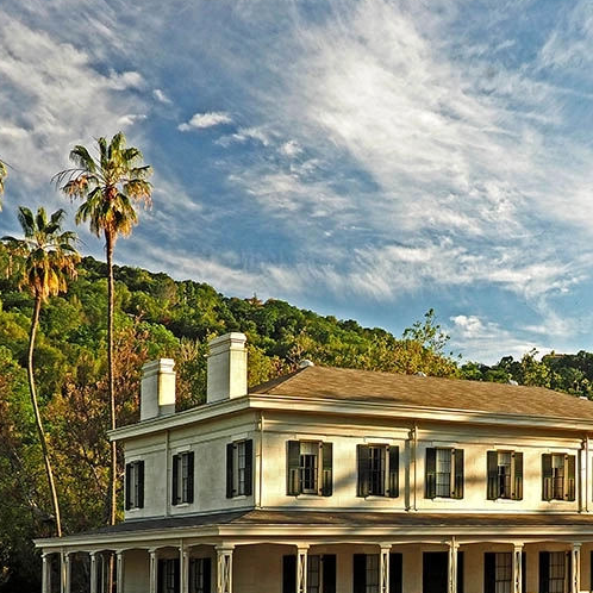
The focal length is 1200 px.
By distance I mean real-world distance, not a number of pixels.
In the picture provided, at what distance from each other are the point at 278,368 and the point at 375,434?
105ft

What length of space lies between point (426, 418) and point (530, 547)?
18.4 ft

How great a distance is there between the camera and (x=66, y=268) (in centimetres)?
5376

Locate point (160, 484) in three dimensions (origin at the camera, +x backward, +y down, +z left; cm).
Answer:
(-4014, 623, 452)

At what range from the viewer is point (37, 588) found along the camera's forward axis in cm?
5827

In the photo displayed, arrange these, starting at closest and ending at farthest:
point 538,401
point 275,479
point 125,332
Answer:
point 275,479 → point 538,401 → point 125,332

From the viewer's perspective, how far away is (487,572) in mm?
36820

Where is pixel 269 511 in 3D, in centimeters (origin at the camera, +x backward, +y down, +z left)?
(-3374, 603, 75)

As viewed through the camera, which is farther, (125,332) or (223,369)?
(125,332)

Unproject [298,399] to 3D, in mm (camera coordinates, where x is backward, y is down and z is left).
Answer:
(-34215, 2930, -53)

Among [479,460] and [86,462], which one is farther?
[86,462]

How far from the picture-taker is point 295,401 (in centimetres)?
3425

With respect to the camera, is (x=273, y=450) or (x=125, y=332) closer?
(x=273, y=450)

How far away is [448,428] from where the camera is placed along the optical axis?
3751cm

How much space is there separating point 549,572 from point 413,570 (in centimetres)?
565

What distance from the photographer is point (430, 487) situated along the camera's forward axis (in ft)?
122

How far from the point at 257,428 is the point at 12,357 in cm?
4266

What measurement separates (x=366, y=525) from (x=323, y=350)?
43379 millimetres

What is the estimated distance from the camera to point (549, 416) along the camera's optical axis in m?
39.9

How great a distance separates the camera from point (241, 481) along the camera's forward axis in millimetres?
34976

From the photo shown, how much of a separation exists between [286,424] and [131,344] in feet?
121

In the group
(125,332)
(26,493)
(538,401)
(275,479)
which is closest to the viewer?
(275,479)

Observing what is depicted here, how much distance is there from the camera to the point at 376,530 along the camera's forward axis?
32.1 m
